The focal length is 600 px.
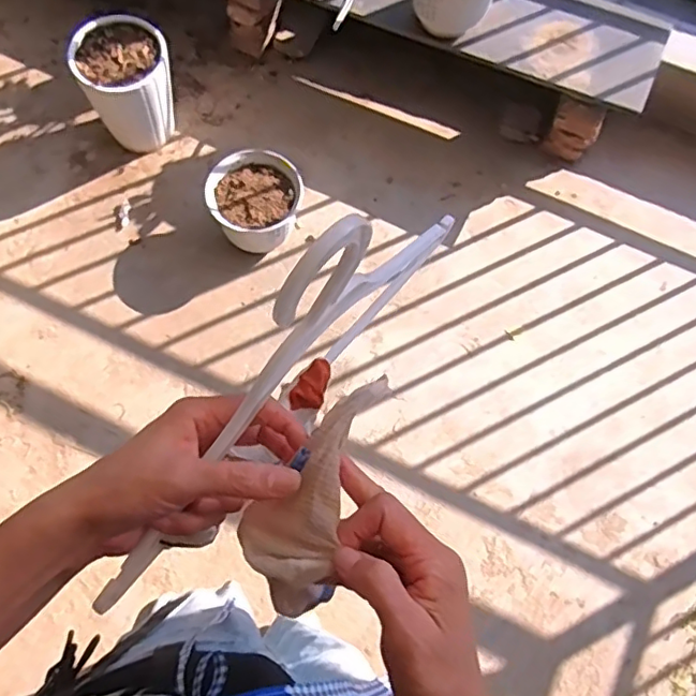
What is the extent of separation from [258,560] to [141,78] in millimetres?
1525

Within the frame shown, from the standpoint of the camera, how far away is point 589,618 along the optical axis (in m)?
1.327

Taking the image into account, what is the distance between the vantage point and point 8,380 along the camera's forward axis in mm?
1508

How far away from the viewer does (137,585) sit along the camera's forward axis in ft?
4.351

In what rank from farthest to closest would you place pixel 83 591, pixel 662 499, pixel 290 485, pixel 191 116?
pixel 191 116 → pixel 662 499 → pixel 83 591 → pixel 290 485

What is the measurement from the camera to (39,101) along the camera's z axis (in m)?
1.826

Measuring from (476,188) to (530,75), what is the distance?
0.978ft

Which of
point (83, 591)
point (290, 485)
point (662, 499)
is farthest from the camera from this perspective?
point (662, 499)

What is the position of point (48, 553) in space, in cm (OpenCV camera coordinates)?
(-16.3, 11.2, 31.1)

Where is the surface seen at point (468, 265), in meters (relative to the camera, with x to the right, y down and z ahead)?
(0.322, -0.218, 1.671)

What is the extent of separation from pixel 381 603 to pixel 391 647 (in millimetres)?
22

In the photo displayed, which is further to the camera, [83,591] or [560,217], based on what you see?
[560,217]

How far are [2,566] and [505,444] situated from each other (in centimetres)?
131.1

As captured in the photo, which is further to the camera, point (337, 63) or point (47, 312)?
point (337, 63)

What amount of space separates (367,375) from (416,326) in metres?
0.184

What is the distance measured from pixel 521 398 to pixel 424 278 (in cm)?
40.8

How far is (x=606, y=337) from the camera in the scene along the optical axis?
1667mm

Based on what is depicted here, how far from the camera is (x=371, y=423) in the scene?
1.473m

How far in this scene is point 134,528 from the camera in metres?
0.323

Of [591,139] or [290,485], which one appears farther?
[591,139]

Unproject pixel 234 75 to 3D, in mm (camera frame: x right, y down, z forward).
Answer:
(-341, -798, 1825)

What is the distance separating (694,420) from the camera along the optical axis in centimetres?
153.9

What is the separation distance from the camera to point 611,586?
135.3 cm
